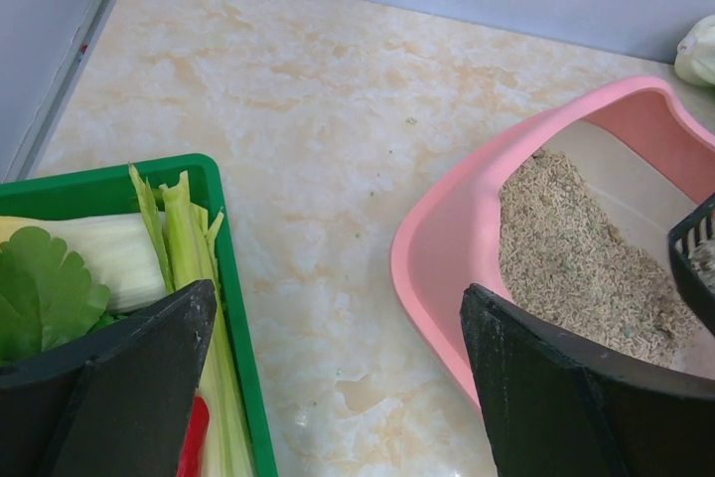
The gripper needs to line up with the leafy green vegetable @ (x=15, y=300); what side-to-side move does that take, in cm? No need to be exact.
18 centimetres to the left or so.
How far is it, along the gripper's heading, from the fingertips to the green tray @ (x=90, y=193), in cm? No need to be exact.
Estimated 17 centimetres.
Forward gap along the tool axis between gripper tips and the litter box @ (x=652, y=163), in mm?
209 millimetres along the approach axis.
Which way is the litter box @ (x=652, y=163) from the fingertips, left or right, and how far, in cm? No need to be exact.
I'd say 28 centimetres to the right.
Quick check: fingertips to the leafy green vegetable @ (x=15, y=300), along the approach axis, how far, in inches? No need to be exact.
2 inches more.
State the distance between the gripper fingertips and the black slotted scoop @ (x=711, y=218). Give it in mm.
That's about 243 millimetres.
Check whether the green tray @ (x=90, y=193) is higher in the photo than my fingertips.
Yes.
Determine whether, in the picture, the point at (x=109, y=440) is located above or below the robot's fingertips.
In the picture, the point at (x=109, y=440) is below the robot's fingertips.
